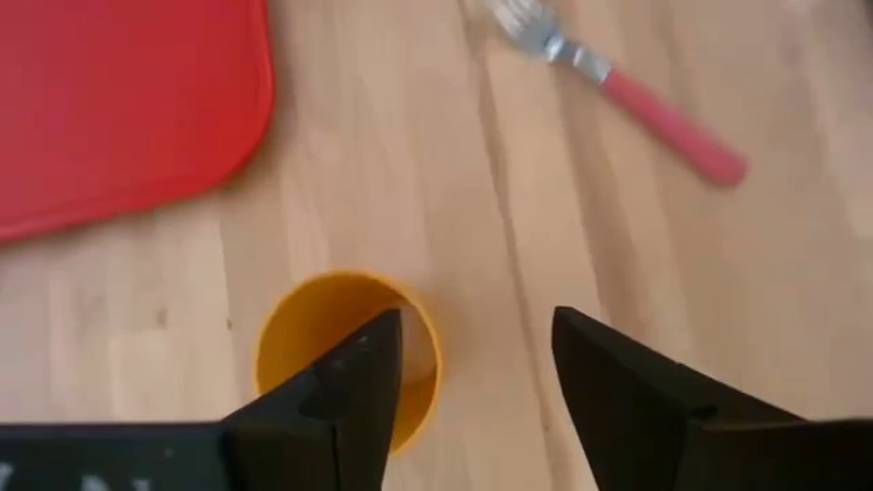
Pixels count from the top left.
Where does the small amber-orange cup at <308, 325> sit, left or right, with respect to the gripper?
left

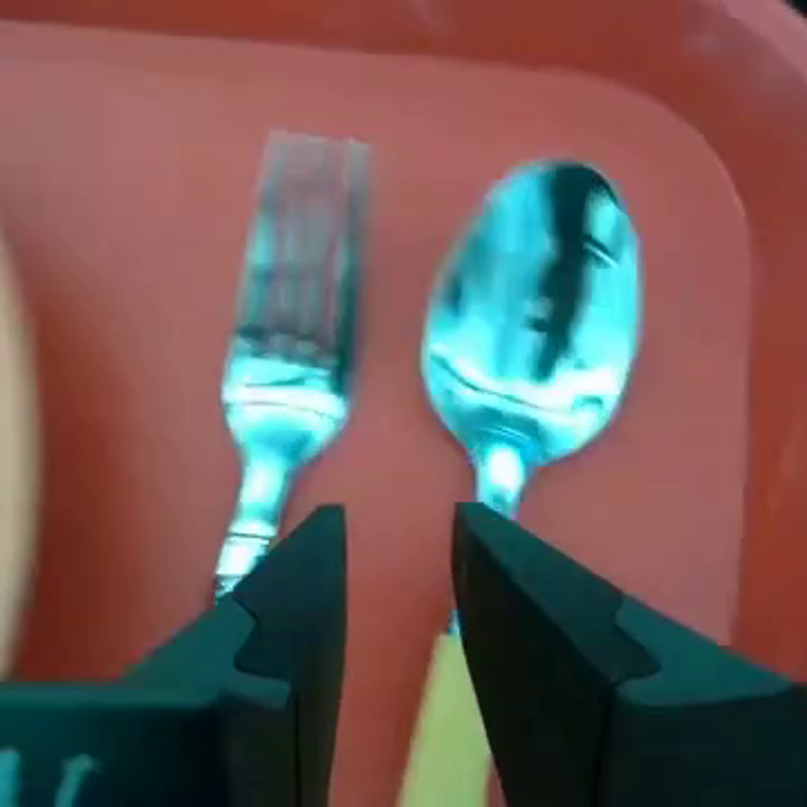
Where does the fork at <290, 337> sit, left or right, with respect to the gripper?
left

